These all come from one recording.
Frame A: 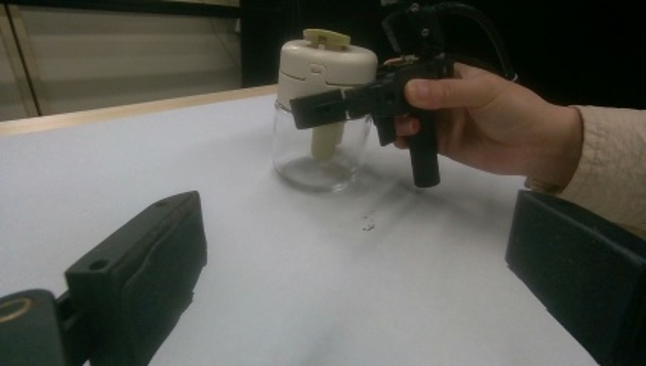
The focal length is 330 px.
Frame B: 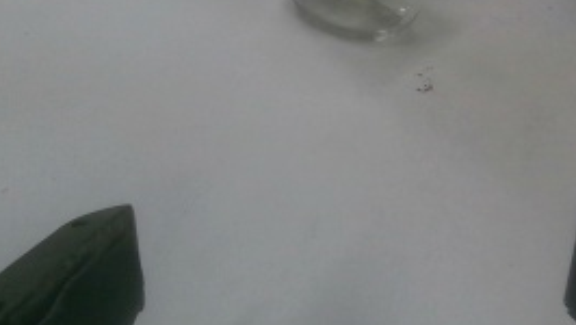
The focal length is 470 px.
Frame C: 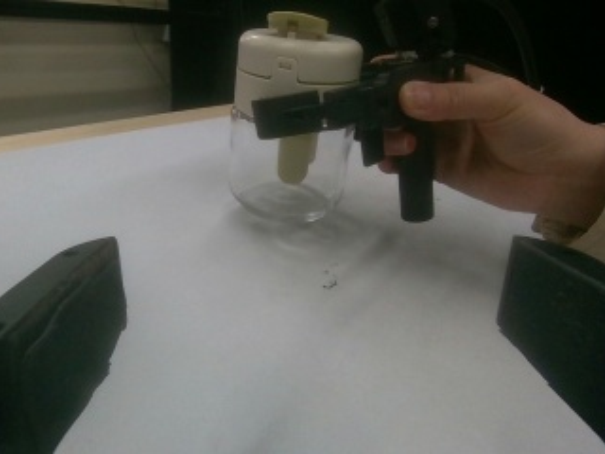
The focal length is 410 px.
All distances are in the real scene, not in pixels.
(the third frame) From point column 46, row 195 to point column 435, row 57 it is 0.287m.
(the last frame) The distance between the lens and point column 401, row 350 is 0.223m.
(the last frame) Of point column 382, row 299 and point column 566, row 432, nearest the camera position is point column 566, row 432.
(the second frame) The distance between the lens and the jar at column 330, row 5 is 0.277m.
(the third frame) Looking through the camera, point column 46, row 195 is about 0.294m away.
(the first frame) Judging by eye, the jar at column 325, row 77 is 0.238m from the camera.
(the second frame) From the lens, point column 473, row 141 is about 0.233m away.
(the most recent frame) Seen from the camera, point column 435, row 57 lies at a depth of 0.254m.
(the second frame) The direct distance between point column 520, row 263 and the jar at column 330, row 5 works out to 0.176m.
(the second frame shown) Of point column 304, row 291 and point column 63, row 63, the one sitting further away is point column 63, row 63.
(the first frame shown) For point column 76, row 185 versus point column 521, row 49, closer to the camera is point column 76, row 185.
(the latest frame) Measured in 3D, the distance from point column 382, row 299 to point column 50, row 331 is 0.220m.
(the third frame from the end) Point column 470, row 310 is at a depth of 0.201m.
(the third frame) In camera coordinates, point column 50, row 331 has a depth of 0.059m.
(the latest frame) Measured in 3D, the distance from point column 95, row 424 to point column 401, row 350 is 0.151m.
